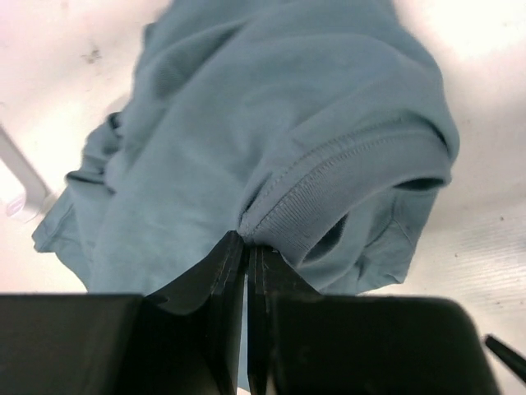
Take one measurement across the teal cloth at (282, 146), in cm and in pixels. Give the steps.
Real size: about 23.9 cm
Edge pixels: (85, 146), (458, 146)
Size in the image = 458 - 85 = 373 px
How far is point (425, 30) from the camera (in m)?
0.19
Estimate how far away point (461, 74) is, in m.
0.19
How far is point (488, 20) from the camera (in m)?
0.18
